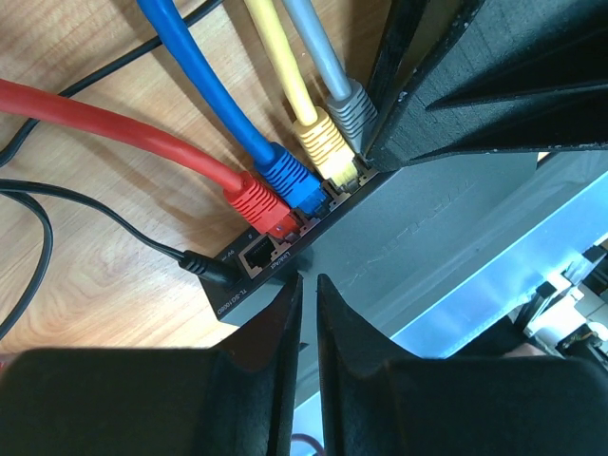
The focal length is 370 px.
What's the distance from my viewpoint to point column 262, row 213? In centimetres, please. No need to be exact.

12 cm or so.

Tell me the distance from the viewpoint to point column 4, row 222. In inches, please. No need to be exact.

It's about 4 in away.

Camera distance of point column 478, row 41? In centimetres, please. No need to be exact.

Close to 7 cm.

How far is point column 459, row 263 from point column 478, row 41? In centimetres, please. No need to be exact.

Around 28 cm, point to point.

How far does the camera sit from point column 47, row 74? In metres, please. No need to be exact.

Roughly 0.08 m.

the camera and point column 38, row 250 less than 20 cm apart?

Yes.

